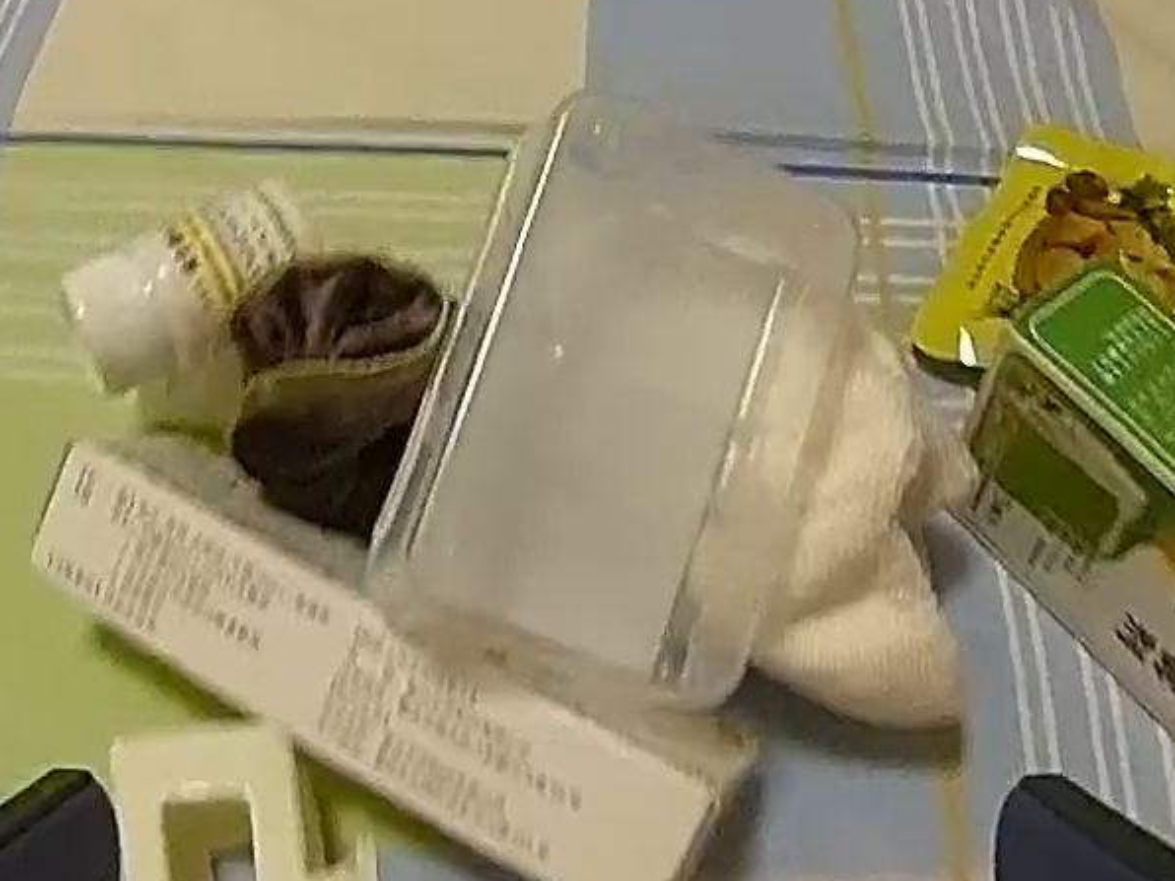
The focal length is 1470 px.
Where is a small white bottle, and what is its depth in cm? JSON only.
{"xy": [154, 300], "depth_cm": 25.5}
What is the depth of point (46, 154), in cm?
34.7
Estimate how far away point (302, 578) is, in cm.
23.3
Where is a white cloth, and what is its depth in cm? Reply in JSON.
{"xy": [854, 639], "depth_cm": 23.9}
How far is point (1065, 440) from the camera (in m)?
0.255
